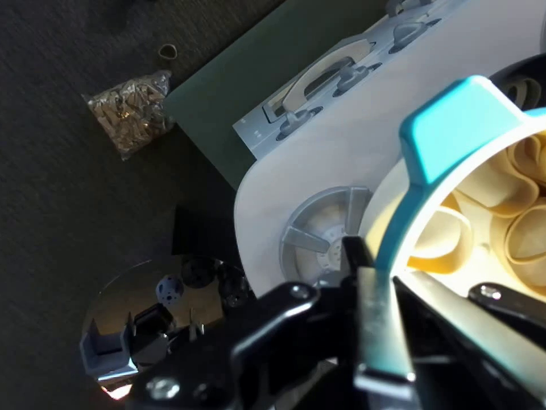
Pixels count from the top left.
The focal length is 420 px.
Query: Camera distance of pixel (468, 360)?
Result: 9.0 centimeters
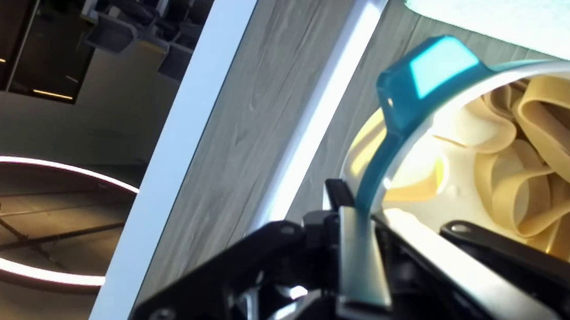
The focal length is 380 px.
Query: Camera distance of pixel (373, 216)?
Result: 13.7 centimeters
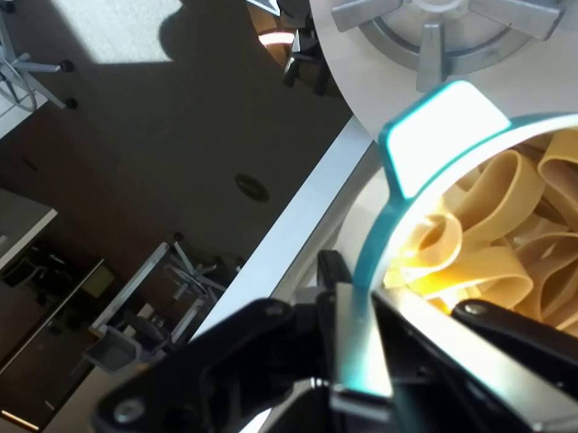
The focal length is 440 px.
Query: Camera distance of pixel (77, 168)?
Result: 362.6 centimeters
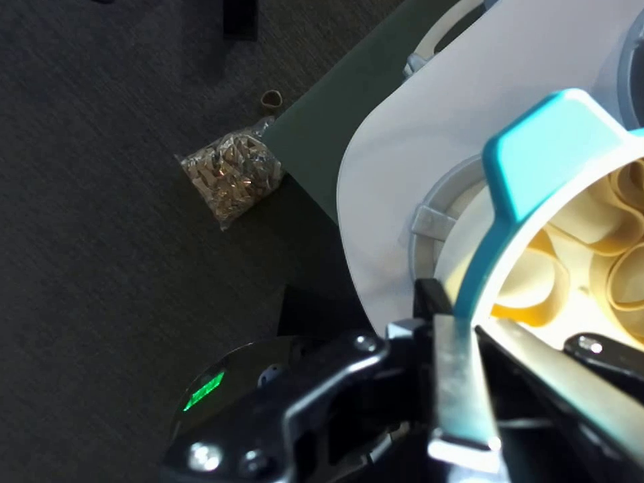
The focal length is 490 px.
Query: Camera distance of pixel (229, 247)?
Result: 116.6 centimeters
